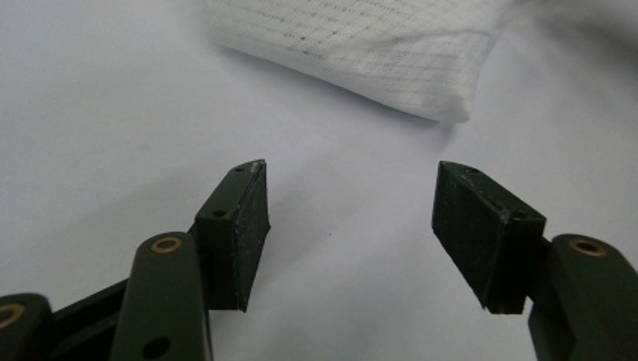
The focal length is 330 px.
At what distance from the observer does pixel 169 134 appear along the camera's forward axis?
0.439 feet

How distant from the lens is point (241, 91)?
150 millimetres

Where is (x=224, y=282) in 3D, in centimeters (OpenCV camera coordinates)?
(-2.2, 2.3, 7.5)

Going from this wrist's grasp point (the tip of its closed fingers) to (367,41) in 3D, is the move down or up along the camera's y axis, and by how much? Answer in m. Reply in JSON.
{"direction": "up", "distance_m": 0.062}

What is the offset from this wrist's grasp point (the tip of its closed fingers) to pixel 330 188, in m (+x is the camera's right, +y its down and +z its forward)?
(-0.005, 0.002, 0.032)

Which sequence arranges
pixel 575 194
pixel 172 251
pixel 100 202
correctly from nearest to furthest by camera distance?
pixel 172 251, pixel 100 202, pixel 575 194

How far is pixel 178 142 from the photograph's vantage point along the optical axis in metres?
0.13

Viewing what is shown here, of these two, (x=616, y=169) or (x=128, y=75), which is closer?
(x=128, y=75)

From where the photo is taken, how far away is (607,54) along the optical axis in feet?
0.82

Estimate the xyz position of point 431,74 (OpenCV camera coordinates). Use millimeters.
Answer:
(51, -48, 148)

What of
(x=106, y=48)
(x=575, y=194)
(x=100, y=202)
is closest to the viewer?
(x=100, y=202)

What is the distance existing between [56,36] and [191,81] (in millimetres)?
57

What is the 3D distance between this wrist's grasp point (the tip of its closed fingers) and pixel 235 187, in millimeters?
41

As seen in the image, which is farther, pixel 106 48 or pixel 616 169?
pixel 616 169

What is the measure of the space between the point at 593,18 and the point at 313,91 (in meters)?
0.26

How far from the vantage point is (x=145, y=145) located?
13.0 cm

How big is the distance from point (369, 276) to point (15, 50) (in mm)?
168

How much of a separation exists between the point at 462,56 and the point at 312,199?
0.09 metres

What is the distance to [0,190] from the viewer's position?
11.1 centimetres

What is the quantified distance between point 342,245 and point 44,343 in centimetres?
9.9

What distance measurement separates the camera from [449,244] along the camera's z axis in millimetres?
93

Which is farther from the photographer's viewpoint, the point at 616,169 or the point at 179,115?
the point at 616,169

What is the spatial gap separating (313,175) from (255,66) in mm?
61

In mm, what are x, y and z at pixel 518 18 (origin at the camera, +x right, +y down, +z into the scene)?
(145, -118, 236)

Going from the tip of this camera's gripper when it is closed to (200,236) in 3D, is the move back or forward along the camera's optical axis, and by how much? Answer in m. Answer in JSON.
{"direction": "back", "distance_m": 0.039}

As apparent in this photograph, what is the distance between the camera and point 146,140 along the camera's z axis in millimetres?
130

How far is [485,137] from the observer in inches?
7.15
